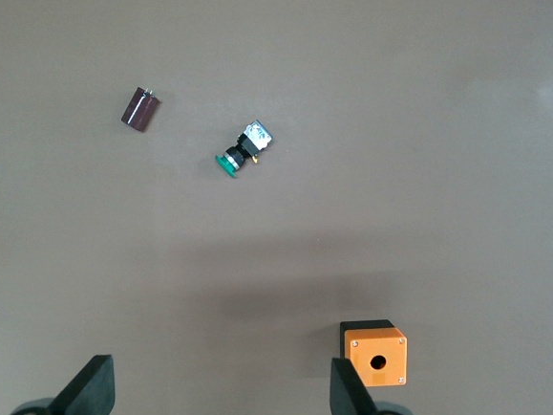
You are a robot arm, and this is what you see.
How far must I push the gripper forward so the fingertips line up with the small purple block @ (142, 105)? Close to 357mm.
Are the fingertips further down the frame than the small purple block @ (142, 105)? Yes.
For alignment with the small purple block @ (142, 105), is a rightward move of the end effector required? No.
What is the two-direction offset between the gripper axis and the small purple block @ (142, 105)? Move 130mm to the left and 188mm up.
